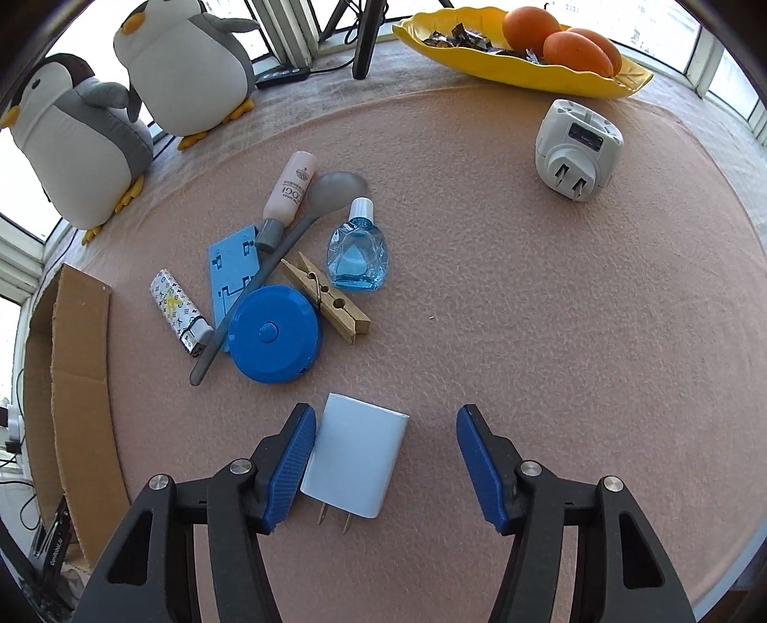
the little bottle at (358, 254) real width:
0.029m
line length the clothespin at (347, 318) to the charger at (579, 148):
0.160m
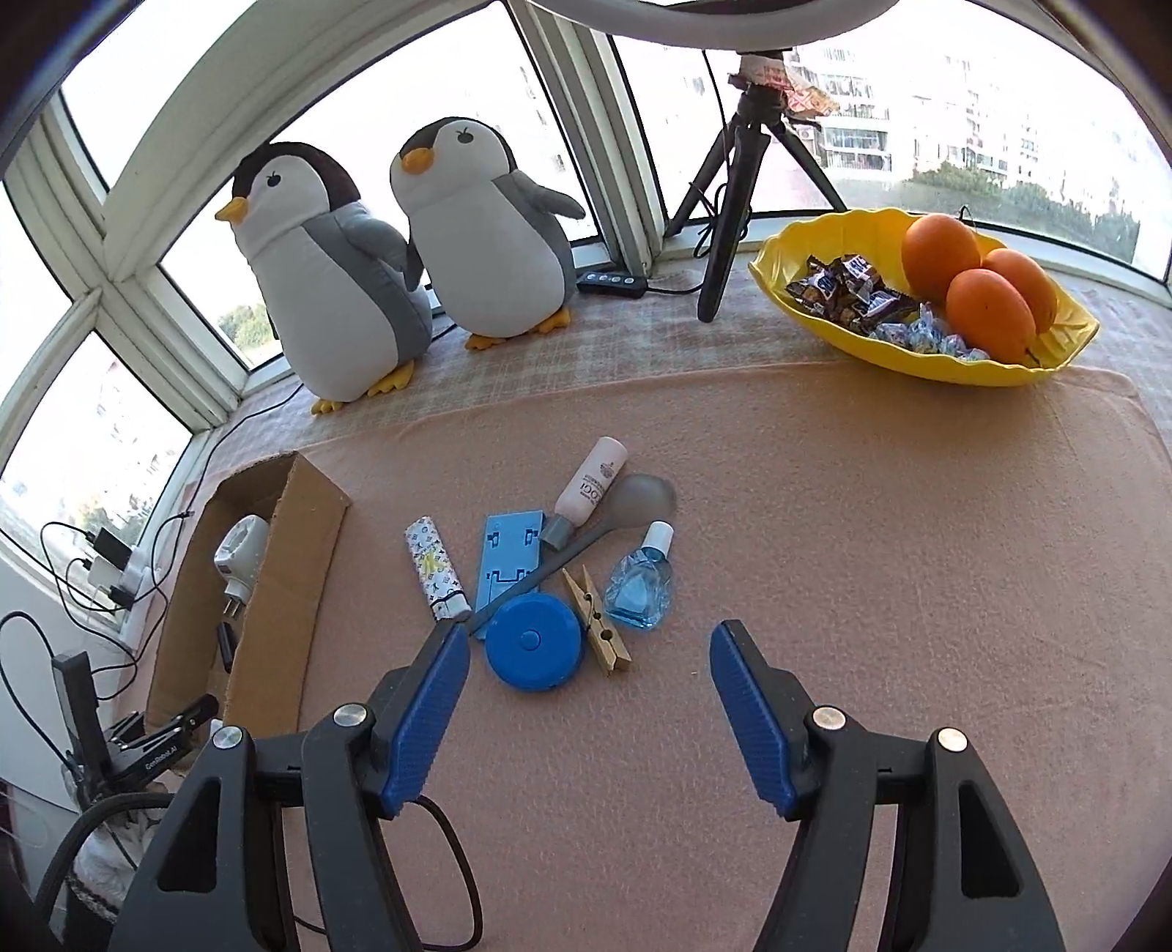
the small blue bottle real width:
0.028m
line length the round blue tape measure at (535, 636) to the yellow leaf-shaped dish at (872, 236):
0.407m
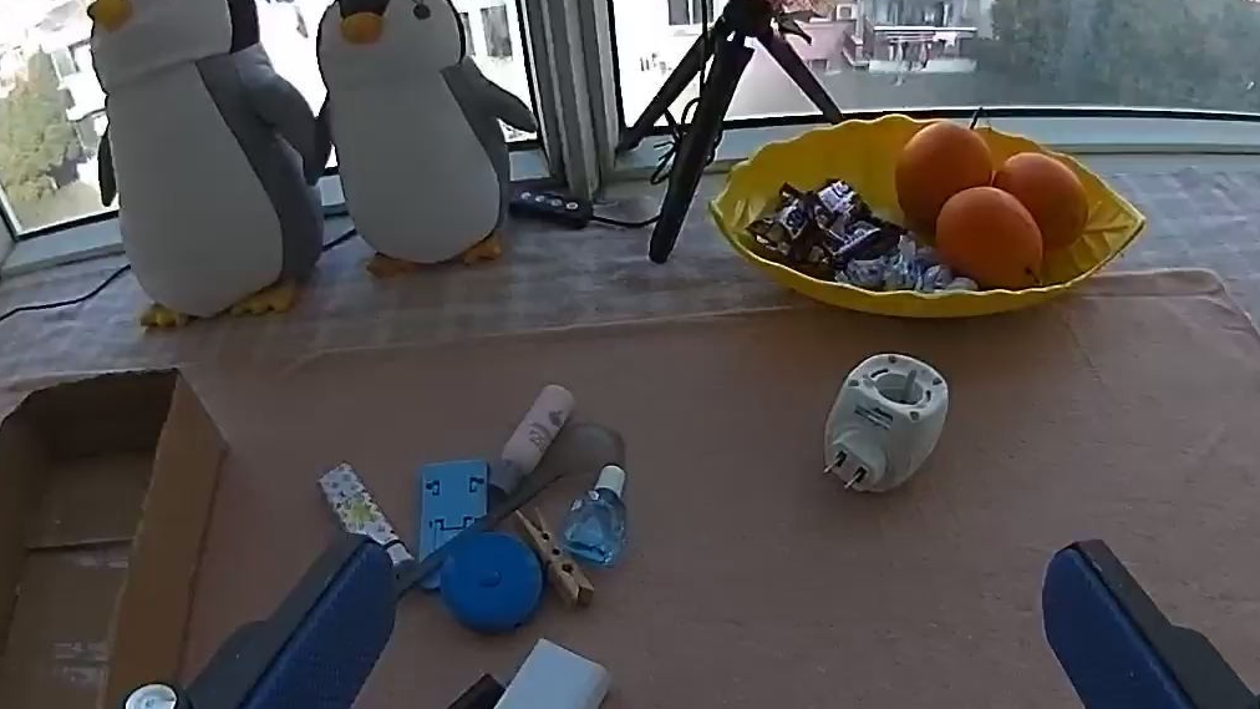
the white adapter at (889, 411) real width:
0.055m
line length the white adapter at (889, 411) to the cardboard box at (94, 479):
0.506m
